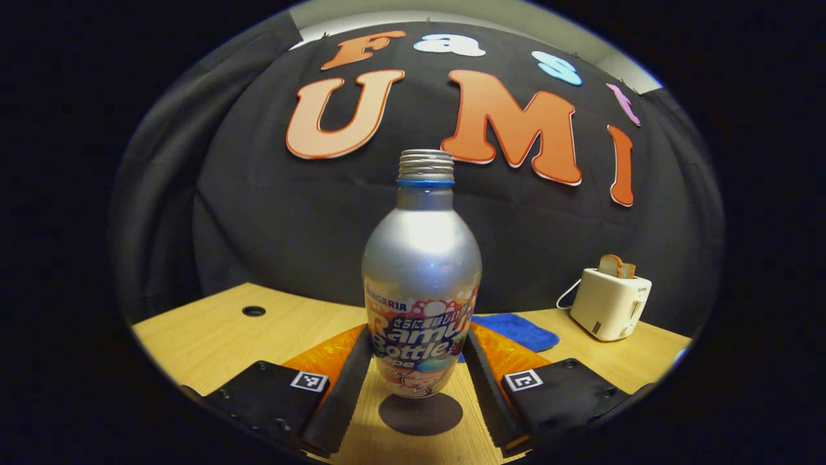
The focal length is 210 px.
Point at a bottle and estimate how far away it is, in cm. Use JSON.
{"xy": [423, 257], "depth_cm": 8.7}
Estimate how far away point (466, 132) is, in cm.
34.6
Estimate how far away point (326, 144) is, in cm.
34.8
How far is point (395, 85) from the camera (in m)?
0.33
